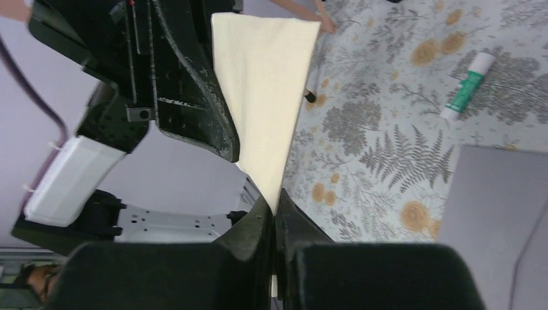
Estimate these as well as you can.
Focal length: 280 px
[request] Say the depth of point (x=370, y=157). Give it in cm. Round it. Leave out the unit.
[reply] 46
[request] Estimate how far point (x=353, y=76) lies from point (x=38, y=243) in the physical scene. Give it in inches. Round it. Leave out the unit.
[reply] 22
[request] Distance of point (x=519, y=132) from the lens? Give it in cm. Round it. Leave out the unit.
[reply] 29
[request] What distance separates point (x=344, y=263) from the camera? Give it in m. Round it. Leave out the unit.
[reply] 0.03
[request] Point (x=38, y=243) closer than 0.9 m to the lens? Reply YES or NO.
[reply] YES
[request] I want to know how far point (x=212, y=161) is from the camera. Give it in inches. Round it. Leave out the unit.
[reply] 33
